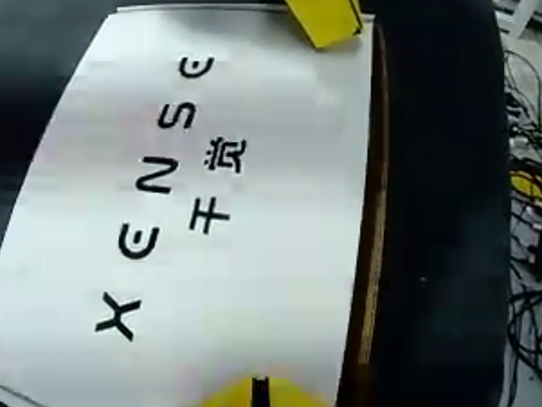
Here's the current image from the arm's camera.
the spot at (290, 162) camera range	0.129 m
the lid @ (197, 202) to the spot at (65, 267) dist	0.055 m
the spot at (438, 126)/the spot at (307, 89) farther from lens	The spot at (438, 126)
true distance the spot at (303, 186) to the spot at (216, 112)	0.047 m
